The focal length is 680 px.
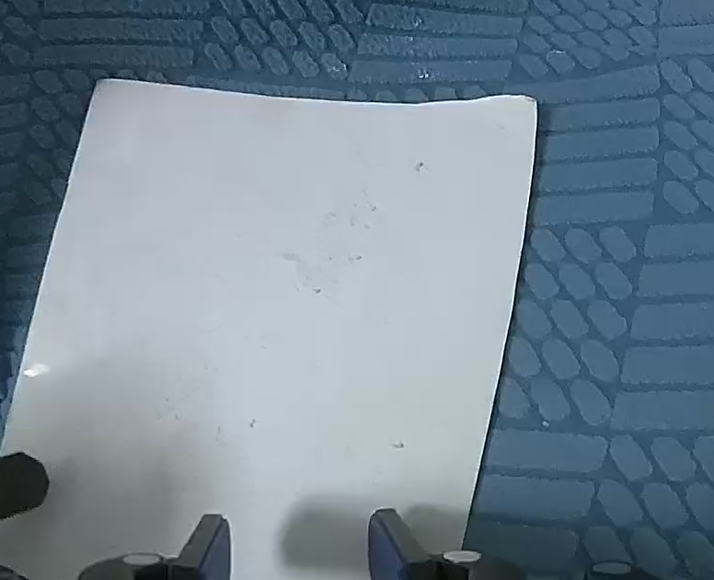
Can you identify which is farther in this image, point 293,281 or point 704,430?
point 293,281

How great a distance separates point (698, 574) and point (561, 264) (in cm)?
9.1

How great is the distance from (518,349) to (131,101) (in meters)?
0.176

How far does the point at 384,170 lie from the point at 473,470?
0.104 m

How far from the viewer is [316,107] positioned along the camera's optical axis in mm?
245

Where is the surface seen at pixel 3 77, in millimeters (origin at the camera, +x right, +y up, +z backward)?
(-129, 83, -224)

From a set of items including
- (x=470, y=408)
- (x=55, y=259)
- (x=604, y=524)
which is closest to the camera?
(x=604, y=524)

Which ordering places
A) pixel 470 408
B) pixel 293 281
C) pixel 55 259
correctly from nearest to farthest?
pixel 470 408, pixel 293 281, pixel 55 259

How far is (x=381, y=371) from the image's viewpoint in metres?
0.190

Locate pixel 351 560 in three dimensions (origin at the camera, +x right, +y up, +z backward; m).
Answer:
(-0.001, -0.069, -0.168)

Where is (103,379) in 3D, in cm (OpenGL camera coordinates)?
(-8.8, -3.0, -22.6)

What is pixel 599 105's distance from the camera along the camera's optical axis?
0.210m

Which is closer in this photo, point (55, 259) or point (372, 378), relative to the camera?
point (372, 378)

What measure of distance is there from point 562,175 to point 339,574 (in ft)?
0.434

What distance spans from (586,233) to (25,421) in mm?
205

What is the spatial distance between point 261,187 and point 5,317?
12.6 cm

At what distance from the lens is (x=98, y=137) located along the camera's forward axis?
25.4 cm

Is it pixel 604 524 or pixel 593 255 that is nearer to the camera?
pixel 604 524

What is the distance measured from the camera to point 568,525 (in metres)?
0.153

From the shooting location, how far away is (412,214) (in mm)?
212

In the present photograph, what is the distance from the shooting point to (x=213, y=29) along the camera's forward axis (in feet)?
0.813

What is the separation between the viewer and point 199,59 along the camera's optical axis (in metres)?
0.256

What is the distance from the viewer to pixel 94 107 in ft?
0.835
